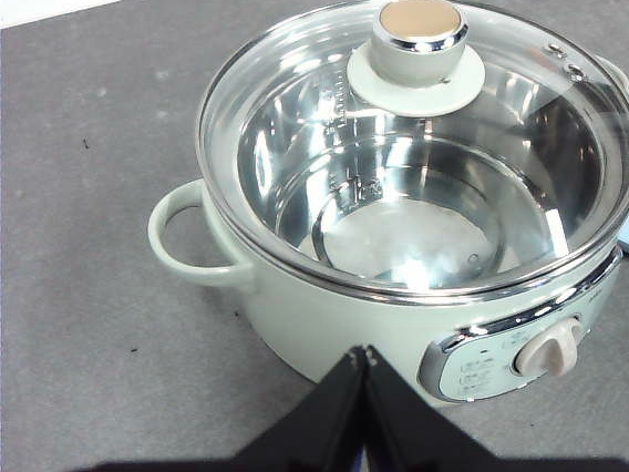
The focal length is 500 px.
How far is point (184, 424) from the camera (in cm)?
32.5
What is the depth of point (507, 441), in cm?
31.5
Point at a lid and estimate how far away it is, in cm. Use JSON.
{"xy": [374, 199], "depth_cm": 36.0}
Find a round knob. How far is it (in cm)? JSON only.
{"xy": [549, 351], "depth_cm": 25.3}
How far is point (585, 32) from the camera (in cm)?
57.9
